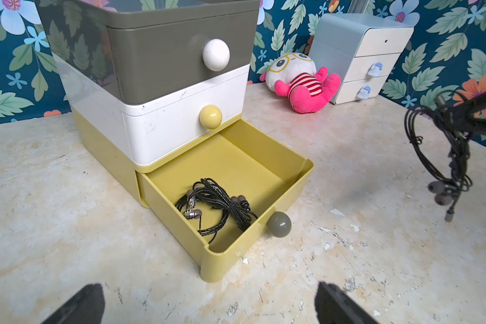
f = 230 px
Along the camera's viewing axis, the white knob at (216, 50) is 0.23 metres out.
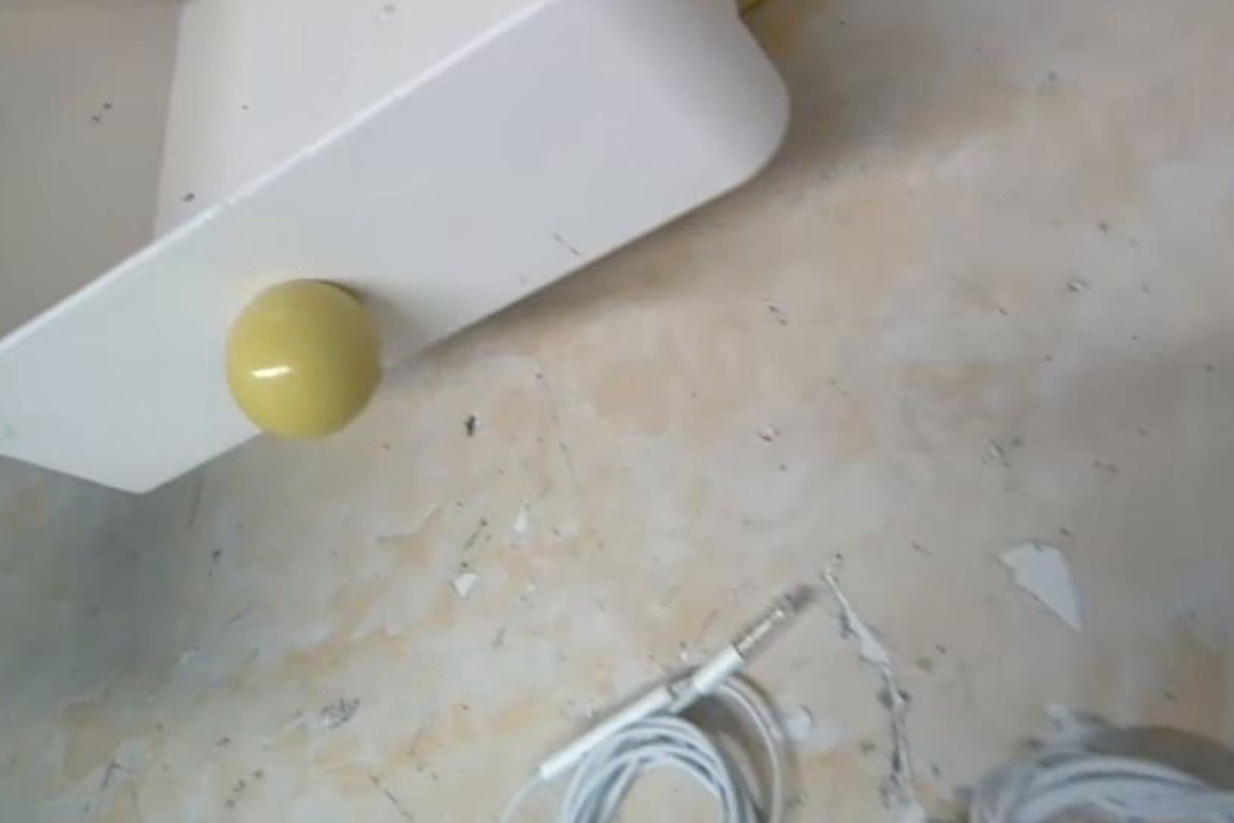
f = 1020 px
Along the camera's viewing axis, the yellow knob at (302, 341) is 0.19 metres out.
